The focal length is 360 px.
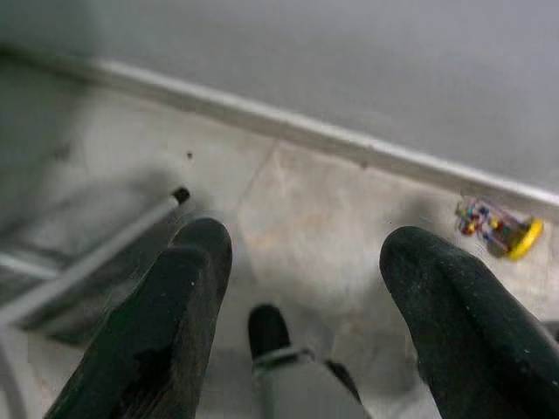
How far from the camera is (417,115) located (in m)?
0.503

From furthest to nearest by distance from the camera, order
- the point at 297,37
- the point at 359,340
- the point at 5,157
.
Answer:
the point at 5,157 > the point at 359,340 > the point at 297,37

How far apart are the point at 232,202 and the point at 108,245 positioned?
23.4cm

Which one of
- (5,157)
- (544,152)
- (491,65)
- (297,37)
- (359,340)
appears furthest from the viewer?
(5,157)

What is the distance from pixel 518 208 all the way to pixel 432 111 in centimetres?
33.7

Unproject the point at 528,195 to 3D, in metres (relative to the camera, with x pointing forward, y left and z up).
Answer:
(0.612, -0.426, 0.024)

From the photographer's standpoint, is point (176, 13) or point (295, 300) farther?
point (295, 300)

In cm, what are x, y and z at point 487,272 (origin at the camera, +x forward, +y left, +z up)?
(7.1, -4.1, -1.3)

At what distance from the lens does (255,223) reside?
0.687 metres

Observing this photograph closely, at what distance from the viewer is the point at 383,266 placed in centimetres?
10.3

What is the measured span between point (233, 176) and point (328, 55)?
0.330 meters

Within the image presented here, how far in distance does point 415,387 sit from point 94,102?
0.899 meters

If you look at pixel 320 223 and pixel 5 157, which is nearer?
pixel 320 223

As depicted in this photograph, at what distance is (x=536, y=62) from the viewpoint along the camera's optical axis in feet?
1.145

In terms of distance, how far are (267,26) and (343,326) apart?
0.512m

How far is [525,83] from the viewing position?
1.250ft

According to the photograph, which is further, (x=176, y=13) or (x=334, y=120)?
(x=334, y=120)

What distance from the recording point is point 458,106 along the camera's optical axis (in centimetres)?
45.6

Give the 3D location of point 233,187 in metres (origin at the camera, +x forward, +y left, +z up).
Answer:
(0.698, 0.099, 0.042)

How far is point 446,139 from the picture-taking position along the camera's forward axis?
1.762ft

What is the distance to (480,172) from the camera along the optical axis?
0.605 meters

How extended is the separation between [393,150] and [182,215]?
1.354 ft

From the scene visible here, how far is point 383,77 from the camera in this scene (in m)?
0.445
